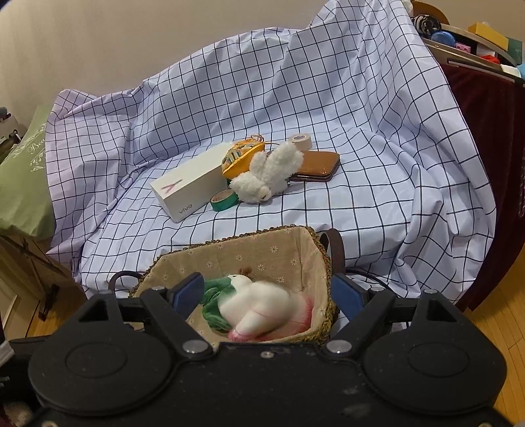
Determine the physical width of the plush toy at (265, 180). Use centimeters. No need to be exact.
Looks like 7 cm.
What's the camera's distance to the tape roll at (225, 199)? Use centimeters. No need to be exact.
37 cm.
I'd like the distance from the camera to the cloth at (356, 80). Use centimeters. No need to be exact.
48 cm.
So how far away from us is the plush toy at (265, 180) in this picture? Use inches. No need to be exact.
About 14 in from the camera.
